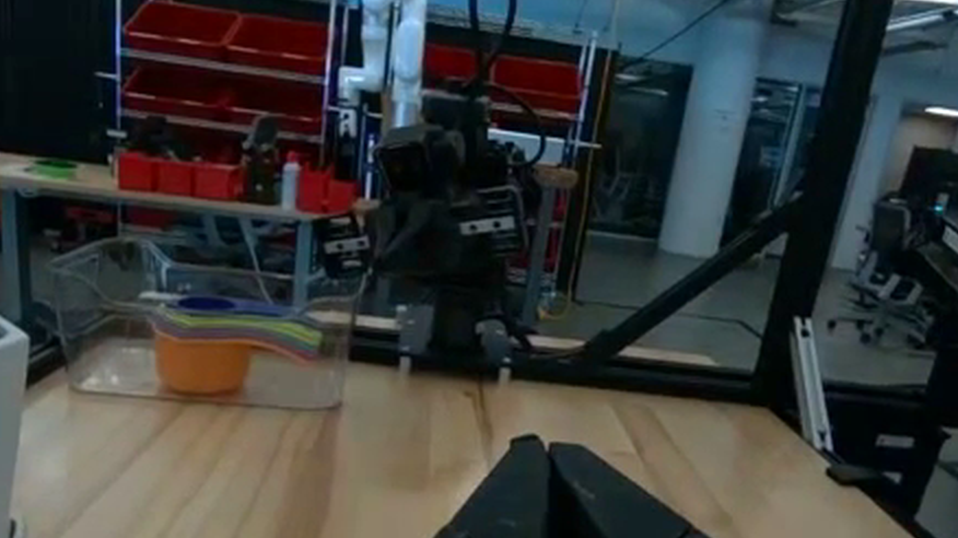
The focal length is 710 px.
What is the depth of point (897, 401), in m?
0.836
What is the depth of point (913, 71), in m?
4.592
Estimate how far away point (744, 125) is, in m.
4.920
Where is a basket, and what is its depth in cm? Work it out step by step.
Position in the image: (184, 331)
Opposite edges: (58, 310), (348, 334)
Apparent span = √((348 - 58)² + (334 - 310)²) = 291 px
Physical span ≈ 24.4 cm
Depth = focal length · physical span / apparent span = 710 · 24.4 / 291 = 59.5 cm
